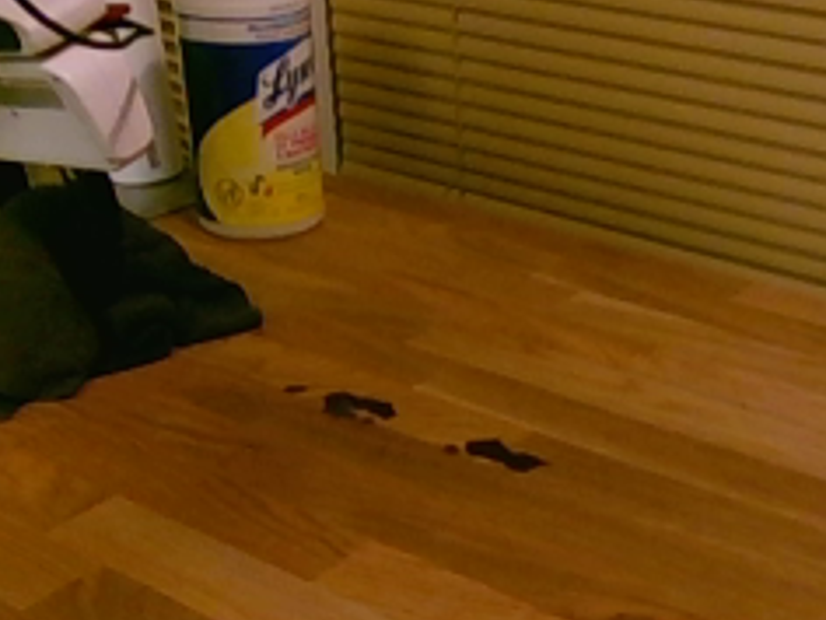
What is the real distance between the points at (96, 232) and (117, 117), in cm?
10.0
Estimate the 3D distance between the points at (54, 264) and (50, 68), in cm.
19.7
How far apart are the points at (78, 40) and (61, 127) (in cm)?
5.5
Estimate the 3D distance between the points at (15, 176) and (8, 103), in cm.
8.4
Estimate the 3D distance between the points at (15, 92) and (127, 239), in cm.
11.5
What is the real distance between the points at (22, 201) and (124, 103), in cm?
15.2
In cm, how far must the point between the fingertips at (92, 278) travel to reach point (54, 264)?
3.5
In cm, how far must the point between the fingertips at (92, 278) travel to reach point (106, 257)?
5.0
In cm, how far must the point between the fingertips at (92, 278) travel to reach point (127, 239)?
5.5
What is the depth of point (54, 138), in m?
0.847
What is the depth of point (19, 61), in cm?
80.4
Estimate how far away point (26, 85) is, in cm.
83.4
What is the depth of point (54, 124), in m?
0.839
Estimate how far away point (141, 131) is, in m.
0.839
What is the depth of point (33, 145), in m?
0.863
